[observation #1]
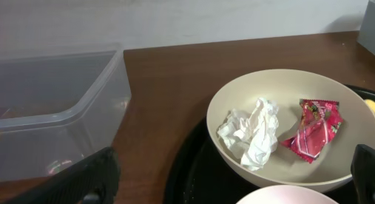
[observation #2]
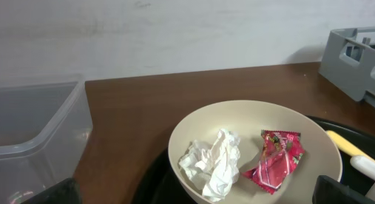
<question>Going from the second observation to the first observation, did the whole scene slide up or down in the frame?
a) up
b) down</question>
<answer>a</answer>
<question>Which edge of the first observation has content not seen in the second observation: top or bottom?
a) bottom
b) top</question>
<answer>a</answer>
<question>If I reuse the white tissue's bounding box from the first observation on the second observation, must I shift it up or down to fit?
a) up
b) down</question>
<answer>b</answer>
